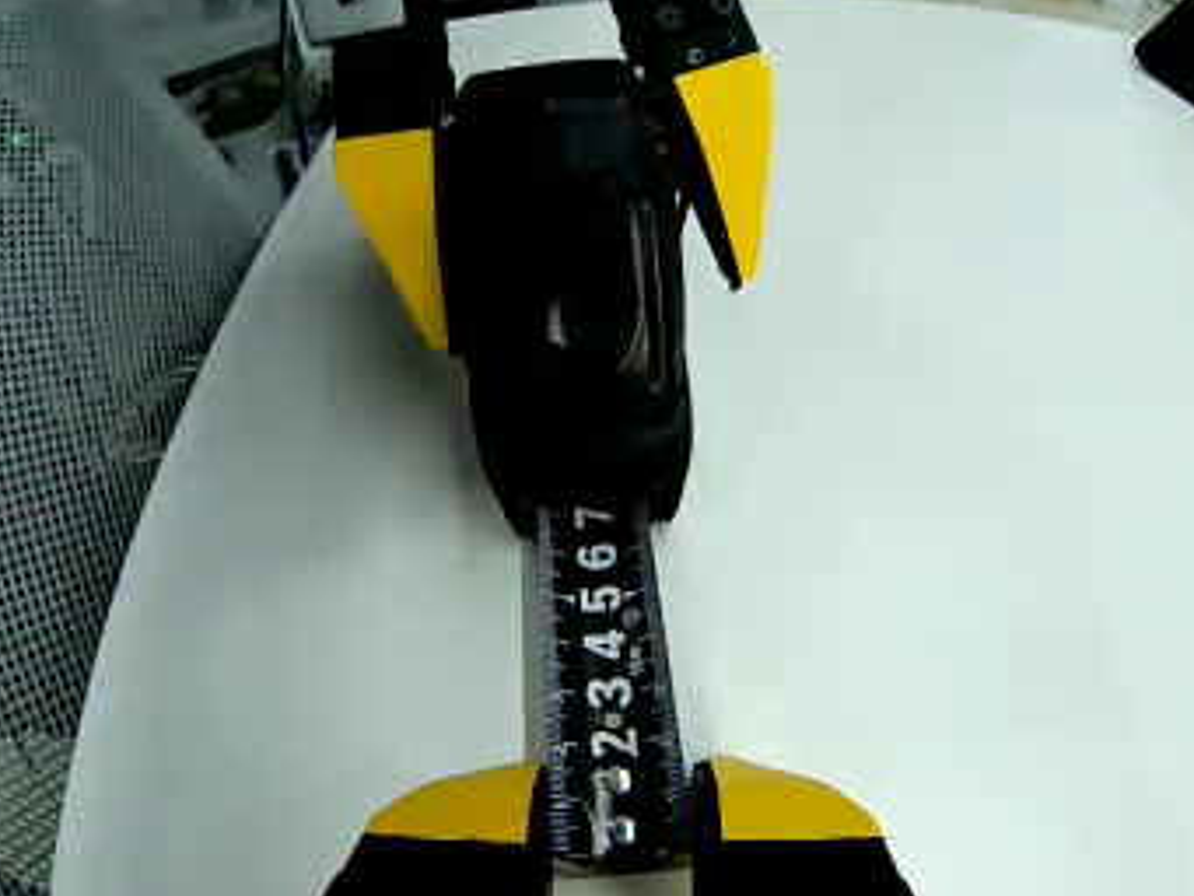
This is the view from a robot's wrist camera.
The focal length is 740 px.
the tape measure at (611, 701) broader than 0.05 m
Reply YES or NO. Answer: NO.
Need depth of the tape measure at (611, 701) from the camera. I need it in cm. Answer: 12 cm.
